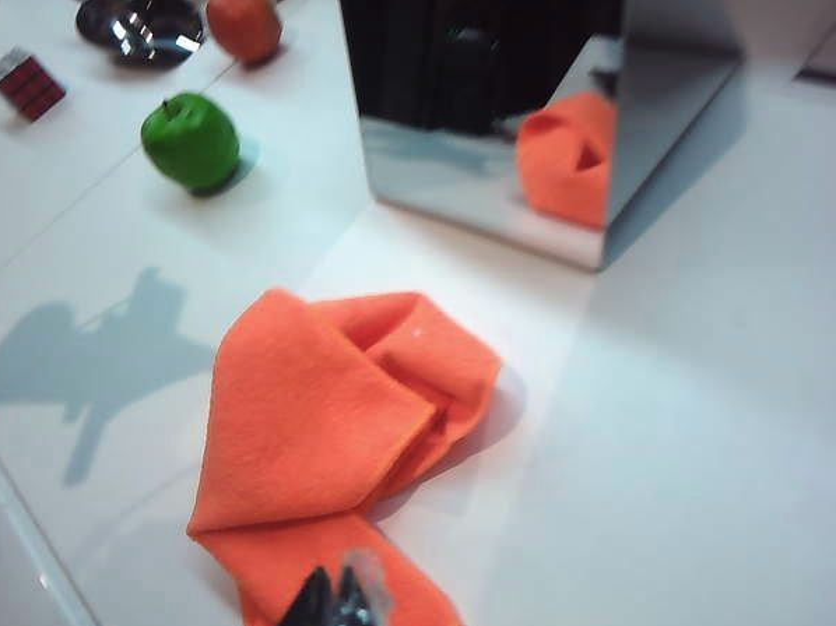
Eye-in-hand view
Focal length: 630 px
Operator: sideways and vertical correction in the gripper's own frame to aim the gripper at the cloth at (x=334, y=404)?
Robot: left by 30 mm; down by 137 mm
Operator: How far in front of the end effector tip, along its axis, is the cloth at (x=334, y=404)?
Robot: about 217 mm
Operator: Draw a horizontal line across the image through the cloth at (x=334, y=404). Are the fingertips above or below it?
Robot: below
